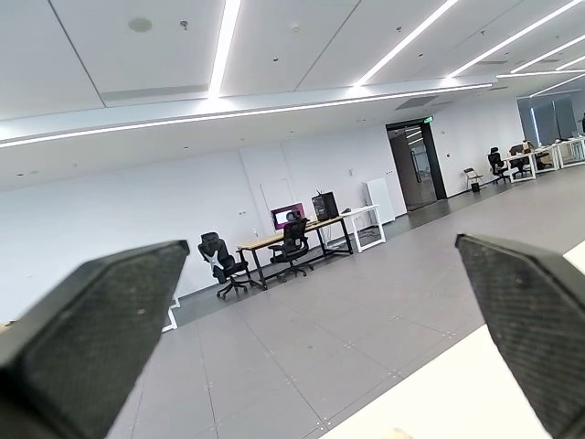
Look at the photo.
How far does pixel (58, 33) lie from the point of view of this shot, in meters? The camera is 1.886 m from pixel (58, 33).
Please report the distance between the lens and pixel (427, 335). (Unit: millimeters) Roughly 1715 mm from the viewpoint.
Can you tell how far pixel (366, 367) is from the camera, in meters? It's 1.581 m away.
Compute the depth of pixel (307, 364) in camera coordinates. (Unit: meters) 1.754 m or so.
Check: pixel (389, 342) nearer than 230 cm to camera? Yes.
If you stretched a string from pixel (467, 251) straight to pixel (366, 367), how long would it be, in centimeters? Estimated: 170.1 cm.
